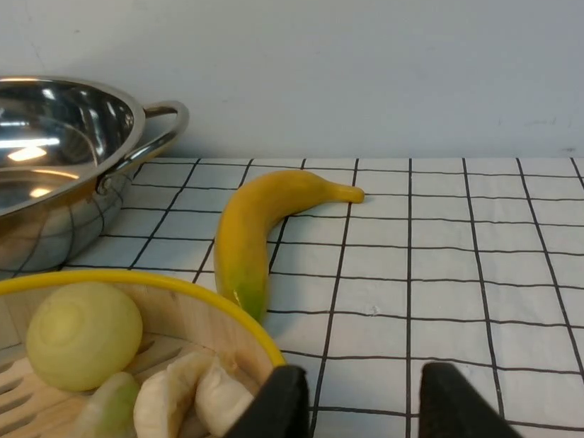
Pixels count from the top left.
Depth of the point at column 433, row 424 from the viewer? 101 millimeters
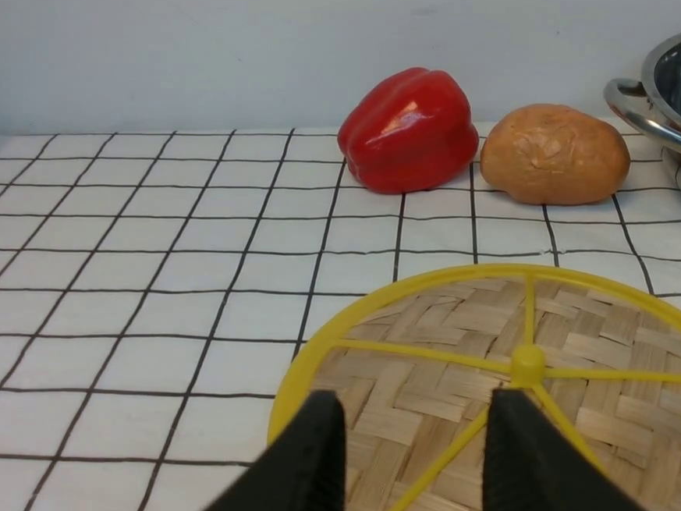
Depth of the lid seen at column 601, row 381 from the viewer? 304 millimeters
